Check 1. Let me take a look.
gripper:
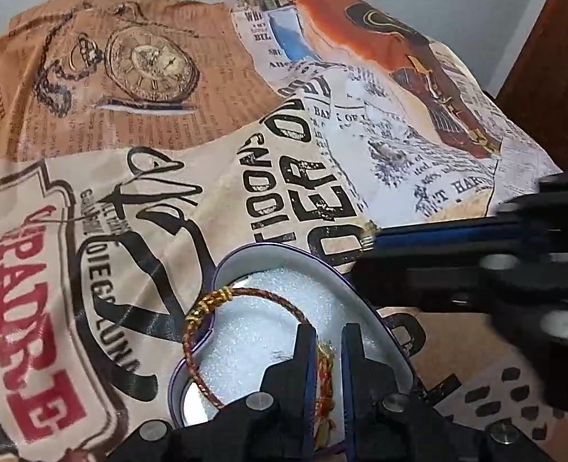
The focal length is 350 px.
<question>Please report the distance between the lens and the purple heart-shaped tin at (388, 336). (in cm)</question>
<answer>13.8 centimeters</answer>
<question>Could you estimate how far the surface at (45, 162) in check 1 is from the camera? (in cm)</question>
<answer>28.5 centimeters</answer>
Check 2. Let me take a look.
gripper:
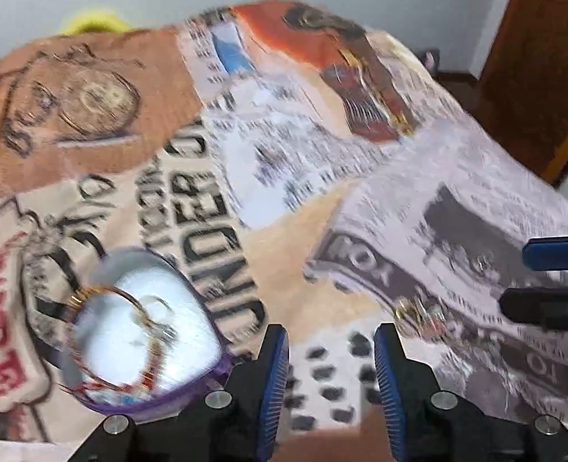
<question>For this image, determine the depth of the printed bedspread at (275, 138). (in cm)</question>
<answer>33.0 centimeters</answer>
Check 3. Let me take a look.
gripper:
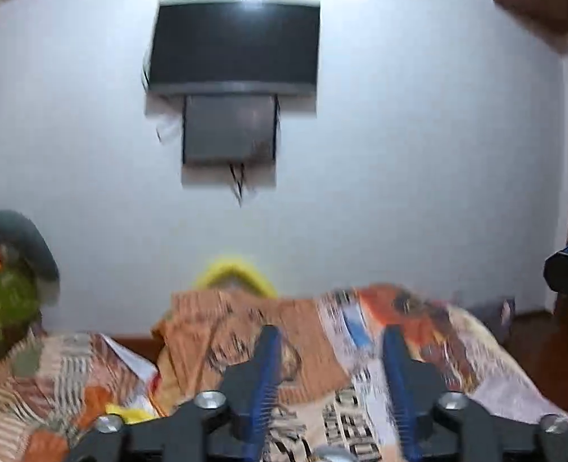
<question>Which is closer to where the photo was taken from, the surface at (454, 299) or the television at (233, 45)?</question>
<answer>the television at (233, 45)</answer>
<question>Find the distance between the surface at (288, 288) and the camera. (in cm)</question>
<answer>162.1 centimeters</answer>
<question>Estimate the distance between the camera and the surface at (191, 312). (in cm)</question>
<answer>76.4 centimeters</answer>
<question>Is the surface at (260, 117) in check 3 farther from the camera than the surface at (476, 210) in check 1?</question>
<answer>yep</answer>
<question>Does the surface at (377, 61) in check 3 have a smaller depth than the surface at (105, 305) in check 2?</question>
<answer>nope</answer>
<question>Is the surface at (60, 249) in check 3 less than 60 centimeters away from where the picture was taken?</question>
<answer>nope</answer>
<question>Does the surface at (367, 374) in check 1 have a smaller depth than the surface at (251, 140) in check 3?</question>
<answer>yep</answer>
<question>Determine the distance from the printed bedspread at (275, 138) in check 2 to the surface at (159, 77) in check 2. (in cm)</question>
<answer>30.4 centimeters</answer>
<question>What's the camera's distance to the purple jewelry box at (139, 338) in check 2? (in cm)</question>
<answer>18.1 centimeters</answer>
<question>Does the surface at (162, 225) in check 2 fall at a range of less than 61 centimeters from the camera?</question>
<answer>yep</answer>
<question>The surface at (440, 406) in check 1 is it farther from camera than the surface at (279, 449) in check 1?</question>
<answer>yep</answer>
